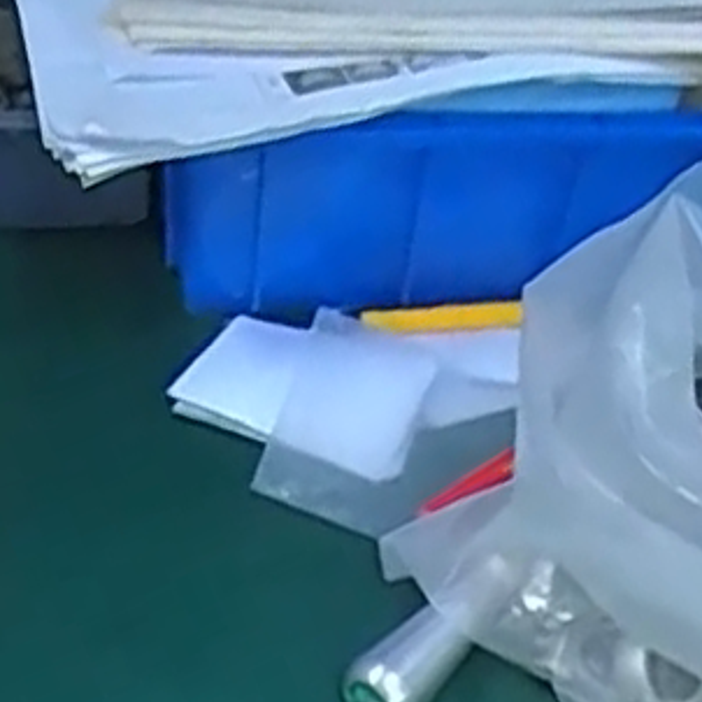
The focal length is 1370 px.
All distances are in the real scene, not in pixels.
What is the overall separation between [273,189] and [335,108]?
3.5 centimetres

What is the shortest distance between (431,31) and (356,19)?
0.026 metres

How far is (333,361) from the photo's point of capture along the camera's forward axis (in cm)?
45.6

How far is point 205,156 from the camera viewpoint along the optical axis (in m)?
0.418

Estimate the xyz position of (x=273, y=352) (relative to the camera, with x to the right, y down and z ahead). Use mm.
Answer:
(-26, 0, 466)

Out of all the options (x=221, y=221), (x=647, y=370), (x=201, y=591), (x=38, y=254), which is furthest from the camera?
(x=38, y=254)

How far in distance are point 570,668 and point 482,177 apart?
174 millimetres

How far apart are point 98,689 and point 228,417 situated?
0.101 meters

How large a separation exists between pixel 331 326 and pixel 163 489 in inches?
3.16

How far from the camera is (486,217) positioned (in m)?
0.479

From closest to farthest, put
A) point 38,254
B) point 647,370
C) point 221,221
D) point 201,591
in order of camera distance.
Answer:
point 647,370, point 201,591, point 221,221, point 38,254

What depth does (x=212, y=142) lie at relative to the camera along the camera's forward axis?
41.4 centimetres

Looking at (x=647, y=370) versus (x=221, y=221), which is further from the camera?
(x=221, y=221)

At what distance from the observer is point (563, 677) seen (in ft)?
1.221

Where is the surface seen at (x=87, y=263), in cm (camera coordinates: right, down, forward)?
(-9.9, -3.3, 51.5)

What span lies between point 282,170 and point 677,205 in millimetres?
127

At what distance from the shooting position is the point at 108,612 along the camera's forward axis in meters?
0.397

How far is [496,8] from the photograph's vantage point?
449mm

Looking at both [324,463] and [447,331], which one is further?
[447,331]

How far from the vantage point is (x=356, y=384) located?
451 millimetres

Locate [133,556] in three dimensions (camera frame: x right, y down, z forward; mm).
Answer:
(-65, 61, 410)

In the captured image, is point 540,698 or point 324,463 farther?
point 324,463

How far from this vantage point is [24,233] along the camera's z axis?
20.28 inches
